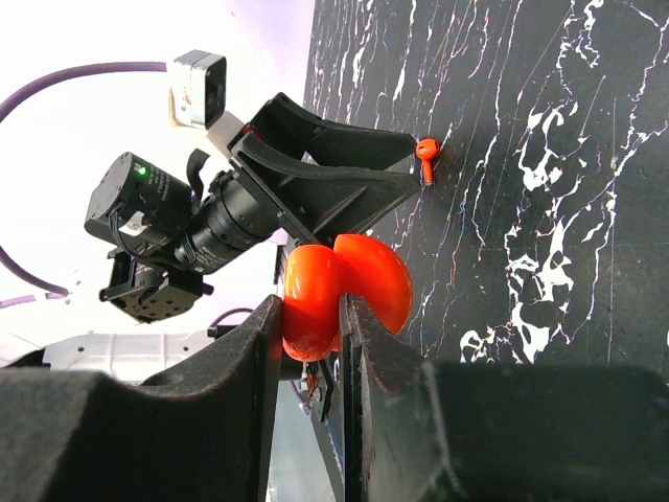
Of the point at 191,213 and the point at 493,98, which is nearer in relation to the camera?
the point at 493,98

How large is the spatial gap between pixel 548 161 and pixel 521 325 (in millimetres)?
86

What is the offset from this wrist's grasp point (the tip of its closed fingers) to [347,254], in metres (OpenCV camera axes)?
(0.013, -0.017, 0.002)

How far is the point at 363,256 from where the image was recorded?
0.15 meters

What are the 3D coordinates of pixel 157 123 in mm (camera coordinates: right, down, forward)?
(-303, -223, 696)

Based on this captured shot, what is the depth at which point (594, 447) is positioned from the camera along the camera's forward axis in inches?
1.19

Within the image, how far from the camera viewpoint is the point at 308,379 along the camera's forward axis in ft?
1.98

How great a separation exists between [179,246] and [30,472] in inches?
12.38

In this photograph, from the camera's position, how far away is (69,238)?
744 millimetres

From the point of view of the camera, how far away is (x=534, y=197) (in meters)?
0.21

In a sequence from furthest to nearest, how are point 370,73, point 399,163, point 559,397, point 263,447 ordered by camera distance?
point 370,73, point 399,163, point 263,447, point 559,397

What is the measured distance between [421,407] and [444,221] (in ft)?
0.85

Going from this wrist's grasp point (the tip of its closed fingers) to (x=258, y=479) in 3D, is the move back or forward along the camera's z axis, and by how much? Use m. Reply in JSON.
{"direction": "back", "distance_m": 0.059}

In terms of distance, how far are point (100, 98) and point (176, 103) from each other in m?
0.50

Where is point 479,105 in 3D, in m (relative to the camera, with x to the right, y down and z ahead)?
(0.090, -0.094, 0.256)

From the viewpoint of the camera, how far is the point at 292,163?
0.829 feet

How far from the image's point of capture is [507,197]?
0.757 ft

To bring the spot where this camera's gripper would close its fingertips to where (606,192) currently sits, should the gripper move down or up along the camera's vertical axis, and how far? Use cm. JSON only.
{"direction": "up", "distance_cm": 4.3}

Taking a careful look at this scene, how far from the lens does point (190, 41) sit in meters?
0.65

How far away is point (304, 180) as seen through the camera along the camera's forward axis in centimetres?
26.1

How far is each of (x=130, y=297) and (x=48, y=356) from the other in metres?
0.19

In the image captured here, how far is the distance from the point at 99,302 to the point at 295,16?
0.55m

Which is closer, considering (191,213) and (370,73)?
(191,213)

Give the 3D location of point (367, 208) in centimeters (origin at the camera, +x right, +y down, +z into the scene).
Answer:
(2.2, -3.1, 27.8)

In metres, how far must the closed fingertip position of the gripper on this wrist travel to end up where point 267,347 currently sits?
0.05

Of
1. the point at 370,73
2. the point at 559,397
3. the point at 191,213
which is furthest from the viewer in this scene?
the point at 370,73

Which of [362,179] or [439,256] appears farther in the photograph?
[439,256]
